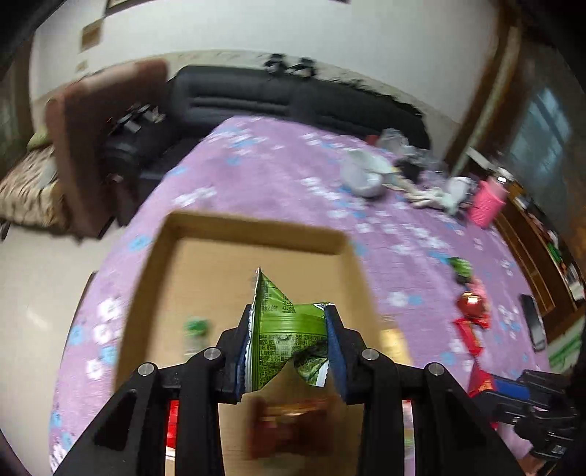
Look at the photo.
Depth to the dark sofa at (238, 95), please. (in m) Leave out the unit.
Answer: 1.093
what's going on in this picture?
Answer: a black gripper is holding a shiny green packet above an open cardboard box on a table with a purple flowered cloth, with sofas in the background.
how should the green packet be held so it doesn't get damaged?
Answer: gently, without squeezing hard
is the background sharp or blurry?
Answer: a bit blurry
